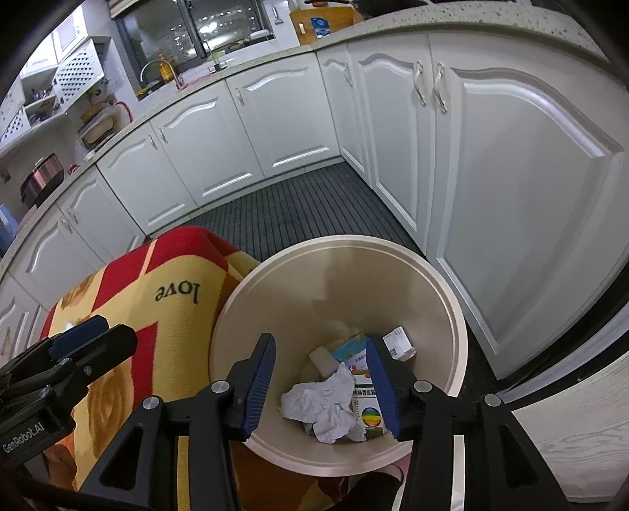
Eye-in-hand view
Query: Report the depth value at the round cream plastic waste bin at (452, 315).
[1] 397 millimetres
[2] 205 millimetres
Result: 2
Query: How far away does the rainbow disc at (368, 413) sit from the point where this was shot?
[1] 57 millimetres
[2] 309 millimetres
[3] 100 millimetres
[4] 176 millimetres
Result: 2
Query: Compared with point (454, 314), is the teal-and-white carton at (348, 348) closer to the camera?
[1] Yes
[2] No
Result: 2
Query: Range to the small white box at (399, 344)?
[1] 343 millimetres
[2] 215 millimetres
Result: 1
